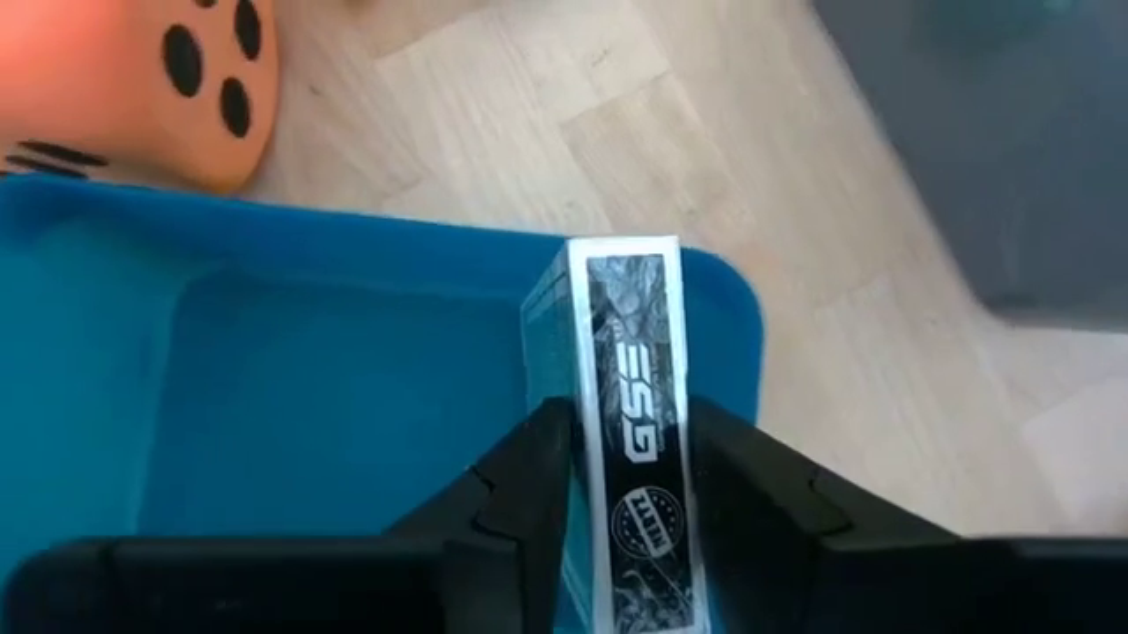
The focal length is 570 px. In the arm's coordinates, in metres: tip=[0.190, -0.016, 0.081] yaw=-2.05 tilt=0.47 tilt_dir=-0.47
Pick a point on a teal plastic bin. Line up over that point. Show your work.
Teal plastic bin: pixel (302, 377)
Where the gripper would land: (621, 417)
Gap right in the image ≈ -0.100 m
Gap up in the image ≈ 0.008 m
Image right, in the arm's axes = (cos(yaw), sin(yaw)) = (cos(-2.05), sin(-2.05)) = (-0.461, -0.887)
Image up, in the arm's axes = (-sin(yaw), cos(yaw)) = (0.887, -0.461)
Move = gap right × image right + gap up × image up = -0.100 × (-0.461, -0.887) + 0.008 × (0.887, -0.461) = (0.053, 0.085) m
New position = tip + move = (0.190, -0.016) + (0.053, 0.085) = (0.243, 0.069) m
Length of the move = √(0.053² + 0.085²) = 0.100 m
Lined up already (within 0.02 m)? 0.100 ≥ 0.02, so no
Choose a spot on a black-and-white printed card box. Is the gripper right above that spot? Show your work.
Black-and-white printed card box: pixel (630, 397)
Where the gripper would land: (621, 417)
Gap right in the image ≈ 0.000 m
Gap up in the image ≈ 0.004 m
Image right, in the arm's axes = (cos(yaw), sin(yaw)) = (cos(-2.05), sin(-2.05)) = (-0.461, -0.887)
Image up, in the arm's axes = (-sin(yaw), cos(yaw)) = (0.887, -0.461)
Move = gap right × image right + gap up × image up = 0.000 × (-0.461, -0.887) + 0.004 × (0.887, -0.461) = (0.004, -0.002) m
New position = tip + move = (0.190, -0.016) + (0.004, -0.002) = (0.194, -0.018) m
Length of the move = √(0.004² + (-0.002)²) = 0.004 m
Lined up (within 0.02 m)? 0.004 < 0.02, so yes
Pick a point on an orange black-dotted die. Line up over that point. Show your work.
Orange black-dotted die: pixel (133, 80)
Where the gripper would land: (621, 417)
Gap right in the image ≈ -0.110 m
Gap up in the image ≈ 0.075 m
Image right, in the arm's axes = (cos(yaw), sin(yaw)) = (cos(-2.05), sin(-2.05)) = (-0.461, -0.887)
Image up, in the arm's axes = (-sin(yaw), cos(yaw)) = (0.887, -0.461)
Move = gap right × image right + gap up × image up = -0.110 × (-0.461, -0.887) + 0.075 × (0.887, -0.461) = (0.117, 0.063) m
New position = tip + move = (0.190, -0.016) + (0.117, 0.063) = (0.307, 0.047) m
Length of the move = √(0.117² + 0.063²) = 0.133 m
Lined up already (within 0.02 m)? 0.133 ≥ 0.02, so no
